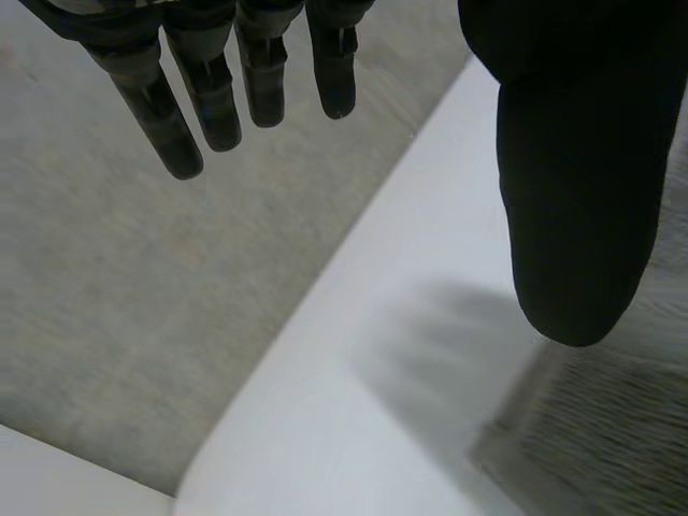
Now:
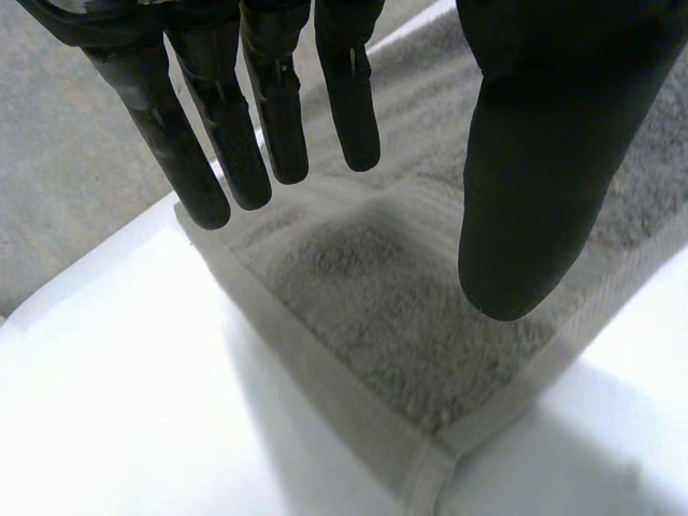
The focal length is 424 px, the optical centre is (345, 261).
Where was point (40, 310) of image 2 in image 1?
[207, 495]
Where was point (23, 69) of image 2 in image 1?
[130, 247]
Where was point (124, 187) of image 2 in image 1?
[246, 326]
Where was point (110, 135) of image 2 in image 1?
[220, 280]
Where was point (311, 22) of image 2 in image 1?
[380, 89]
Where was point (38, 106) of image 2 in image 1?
[150, 277]
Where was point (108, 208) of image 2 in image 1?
[237, 352]
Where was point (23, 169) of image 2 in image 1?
[152, 342]
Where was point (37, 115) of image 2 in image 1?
[151, 286]
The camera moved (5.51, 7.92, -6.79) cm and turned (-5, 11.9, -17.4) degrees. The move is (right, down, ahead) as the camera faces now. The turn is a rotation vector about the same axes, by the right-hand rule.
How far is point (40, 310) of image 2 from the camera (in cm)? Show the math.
Match in image 1: (207, 495)
Lens distortion: small
Without the rotation = (207, 495) rotated by (5, -11.9, 17.4) degrees = (45, 404)
Shift in y = 404 − 310 = 94 px
Pixels from centre = 404 − 261 = 143 px
Depth = (focal length × move down − pixels from centre × move ahead) ÷ shift = (424 × 7.92 − 143 × (-6.79)) ÷ 94 = (3358.08 − (-970.97)) ÷ 94 = 4329.05 ÷ 94 = 46.1 cm
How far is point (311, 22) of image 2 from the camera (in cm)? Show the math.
Match in image 1: (380, 89)
Lens distortion: small
Without the rotation = (380, 89) rotated by (5, -11.9, 17.4) degrees = (350, 52)
Shift in x = 350 − 311 = 39 px
Pixels from centre = 350 − 345 = 5 px
Depth = (focal length × move right − pixels from centre × move ahead) ÷ shift = (424 × 5.51 − 5 × (-6.79)) ÷ 39 = (2336.24 − (-33.95)) ÷ 39 = 2370.19 ÷ 39 = 60.8 cm
